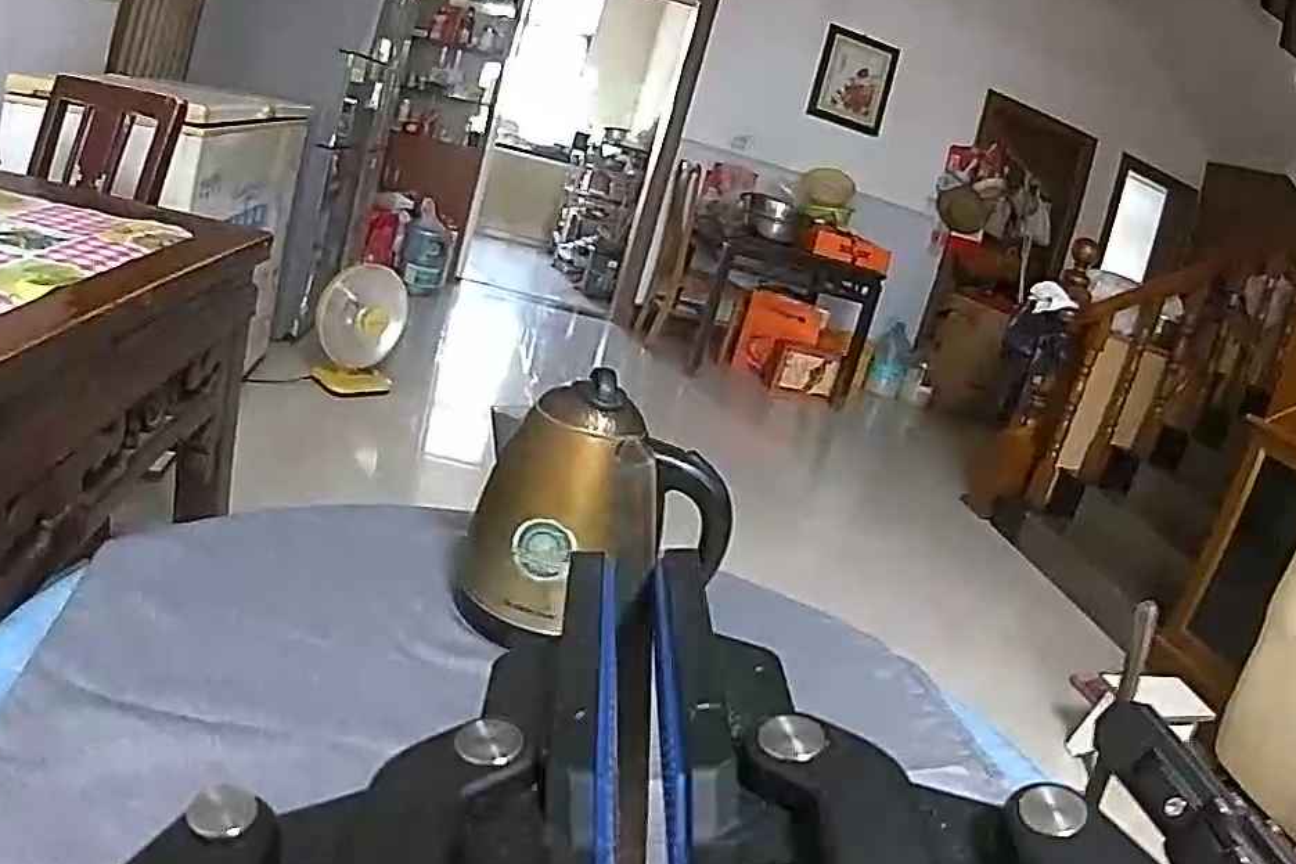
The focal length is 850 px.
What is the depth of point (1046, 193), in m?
4.973
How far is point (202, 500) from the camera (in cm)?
99.2
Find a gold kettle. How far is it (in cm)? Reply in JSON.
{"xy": [586, 478], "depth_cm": 65.0}
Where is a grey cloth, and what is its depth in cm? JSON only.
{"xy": [277, 652], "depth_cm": 56.7}
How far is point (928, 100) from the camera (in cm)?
476.5
